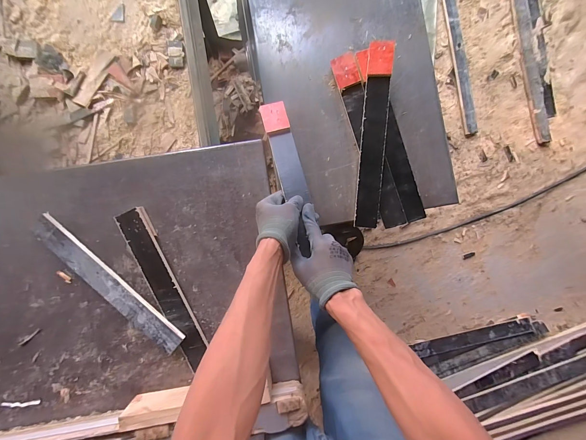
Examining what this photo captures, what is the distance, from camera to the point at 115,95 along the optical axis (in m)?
0.624

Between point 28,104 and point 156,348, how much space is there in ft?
2.083

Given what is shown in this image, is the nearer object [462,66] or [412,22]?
[412,22]

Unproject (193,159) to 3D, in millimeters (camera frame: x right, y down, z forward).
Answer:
(-206, -125, 556)

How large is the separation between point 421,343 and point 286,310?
3.542ft

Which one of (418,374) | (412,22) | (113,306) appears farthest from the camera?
(412,22)

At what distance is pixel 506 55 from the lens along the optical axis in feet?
4.489

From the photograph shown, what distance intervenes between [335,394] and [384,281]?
84.7 centimetres

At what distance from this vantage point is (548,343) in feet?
4.473

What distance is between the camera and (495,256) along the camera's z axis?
139.9 centimetres

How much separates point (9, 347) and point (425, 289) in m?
1.494

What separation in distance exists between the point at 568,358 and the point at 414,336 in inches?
30.77

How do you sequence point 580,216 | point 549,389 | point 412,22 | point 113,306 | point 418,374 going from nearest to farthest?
1. point 418,374
2. point 113,306
3. point 412,22
4. point 549,389
5. point 580,216

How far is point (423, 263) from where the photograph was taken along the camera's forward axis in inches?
53.65

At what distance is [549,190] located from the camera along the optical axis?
56.51 inches

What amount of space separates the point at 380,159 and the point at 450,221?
1.043 metres

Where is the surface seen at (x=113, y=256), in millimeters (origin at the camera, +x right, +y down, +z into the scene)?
(-372, 75, 559)

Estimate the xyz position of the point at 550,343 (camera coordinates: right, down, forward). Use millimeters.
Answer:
(1309, 627, 1368)

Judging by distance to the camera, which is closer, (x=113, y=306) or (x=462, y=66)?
(x=113, y=306)

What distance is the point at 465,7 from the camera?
1356 mm

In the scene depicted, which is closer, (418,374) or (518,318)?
(418,374)

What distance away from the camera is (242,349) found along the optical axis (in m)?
0.318

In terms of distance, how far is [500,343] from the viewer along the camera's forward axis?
135.4cm
